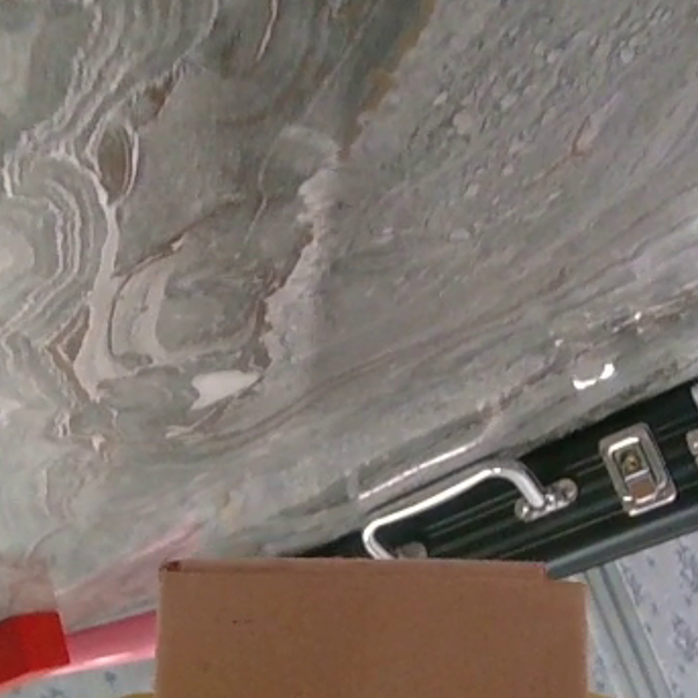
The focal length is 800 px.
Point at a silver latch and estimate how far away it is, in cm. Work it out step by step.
Position in the image: (635, 462)
Opposite edges: (622, 432), (653, 508)
Apparent span = sqrt((653 - 622)**2 + (508 - 432)**2) = 82 px
True span ~ 4.0 cm
Depth = focal length * true span / apparent span = 800 * 4.0 / 82 = 39.0 cm
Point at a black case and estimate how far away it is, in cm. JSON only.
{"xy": [688, 458], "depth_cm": 38.3}
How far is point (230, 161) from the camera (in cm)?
11.9
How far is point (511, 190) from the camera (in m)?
0.15
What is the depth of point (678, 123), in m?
0.15
